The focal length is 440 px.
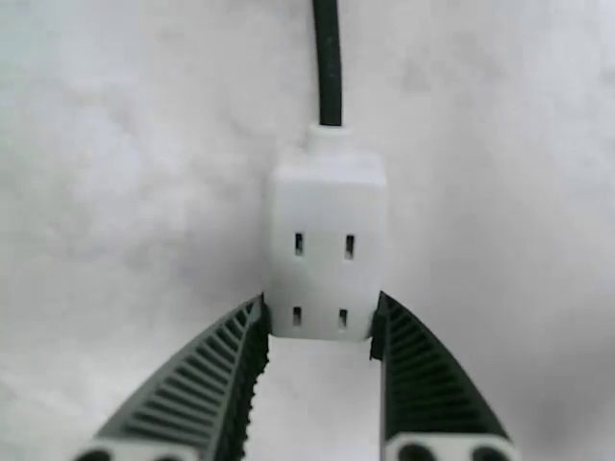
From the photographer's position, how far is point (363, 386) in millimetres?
160

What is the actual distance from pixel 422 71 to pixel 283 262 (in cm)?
5.4

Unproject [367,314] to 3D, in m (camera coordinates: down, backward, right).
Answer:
(0.023, -0.113, 0.018)

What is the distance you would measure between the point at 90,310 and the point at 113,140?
0.197 feet

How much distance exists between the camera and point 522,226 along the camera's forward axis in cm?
11.8

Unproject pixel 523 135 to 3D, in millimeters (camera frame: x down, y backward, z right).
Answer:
(-21, -102, 52)

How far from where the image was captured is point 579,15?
8.9cm

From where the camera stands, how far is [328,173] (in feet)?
0.326

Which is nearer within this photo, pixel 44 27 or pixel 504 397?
pixel 44 27

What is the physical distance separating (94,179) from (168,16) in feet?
0.148

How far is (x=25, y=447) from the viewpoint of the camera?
176 millimetres

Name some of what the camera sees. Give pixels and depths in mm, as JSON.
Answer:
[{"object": "white outlet socket", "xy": [327, 220], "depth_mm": 103}]

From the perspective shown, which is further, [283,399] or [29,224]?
[283,399]

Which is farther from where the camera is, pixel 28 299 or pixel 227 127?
pixel 28 299

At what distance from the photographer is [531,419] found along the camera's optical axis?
16.9cm

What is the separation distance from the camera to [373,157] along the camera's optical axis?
4.05 inches

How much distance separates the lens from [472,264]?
0.125 meters

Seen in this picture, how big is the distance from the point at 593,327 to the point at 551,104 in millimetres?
82
